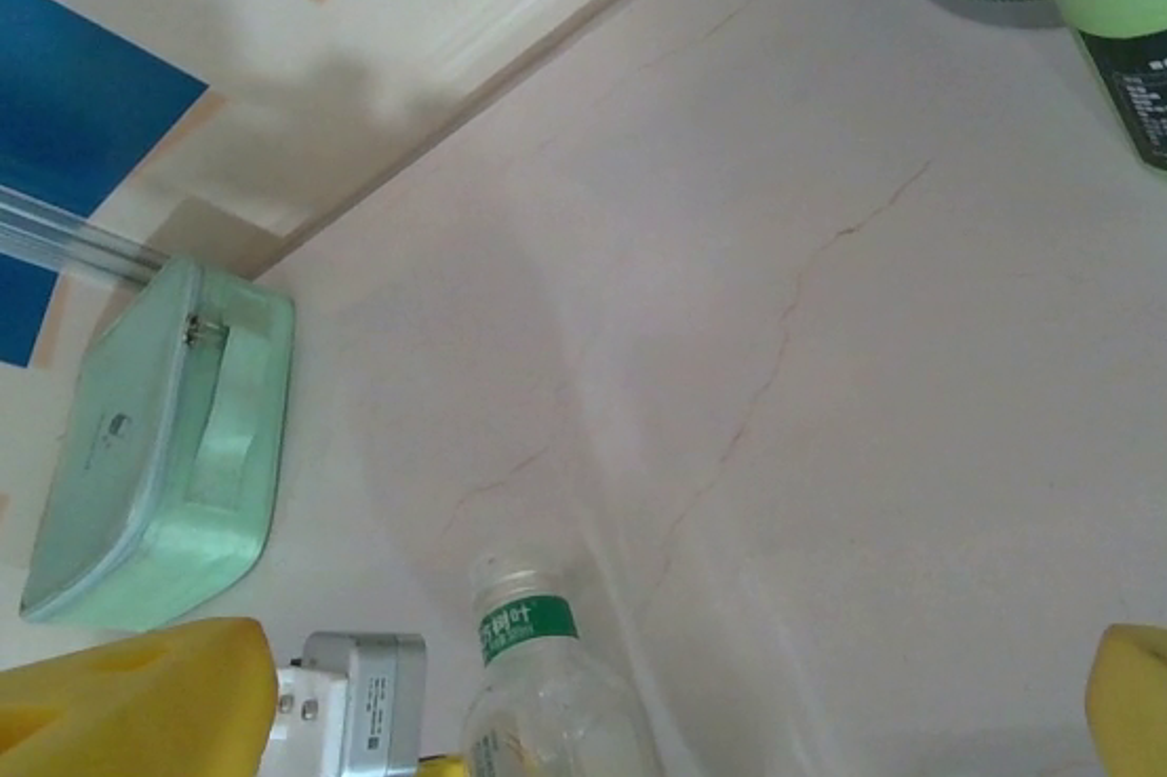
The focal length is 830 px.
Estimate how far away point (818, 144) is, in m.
0.374
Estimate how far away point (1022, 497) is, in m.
0.267
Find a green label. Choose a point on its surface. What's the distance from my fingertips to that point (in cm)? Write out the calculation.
Where the fingertips would meet: at (682, 664), depth ≈ 9.4 cm
Green label: at (527, 620), depth ≈ 34.0 cm
Forward = object depth − fingertip depth = 34.0 − 9.4 = 24.6 cm
Right of the fingertips ≈ -6.0 cm
Down from the fingertips ≈ 7.0 cm
Distance = √(forward² + right² + down²) = √(24.6² + (-6.0)² + 7.0²) = 26.3 cm
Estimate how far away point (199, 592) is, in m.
0.605
